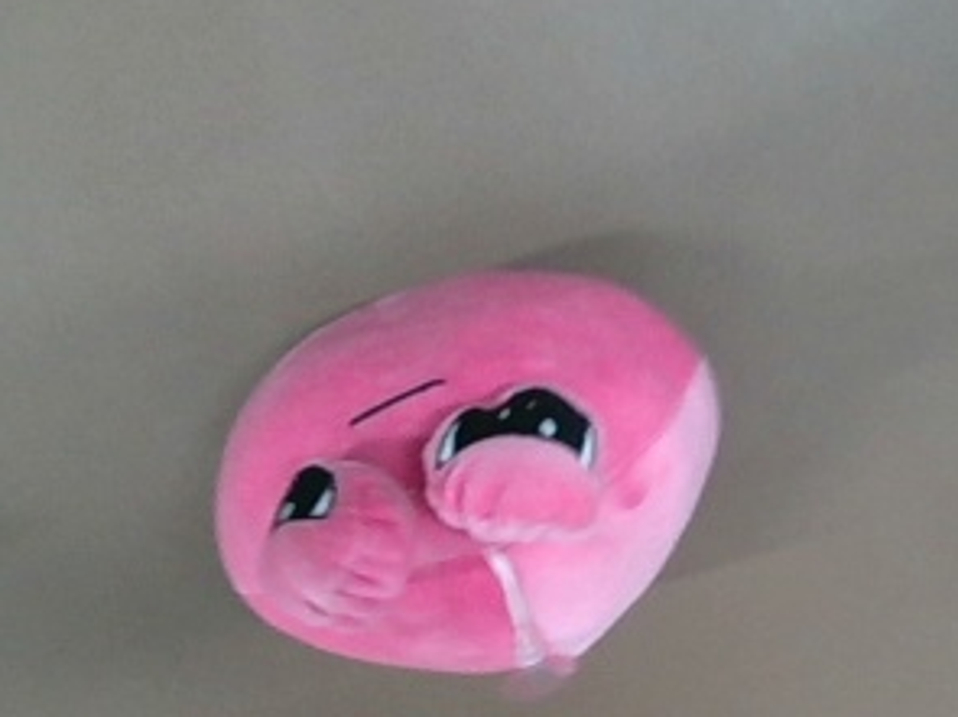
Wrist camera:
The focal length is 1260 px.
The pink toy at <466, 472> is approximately 16.5 cm in width.
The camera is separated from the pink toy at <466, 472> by 35.8 cm.
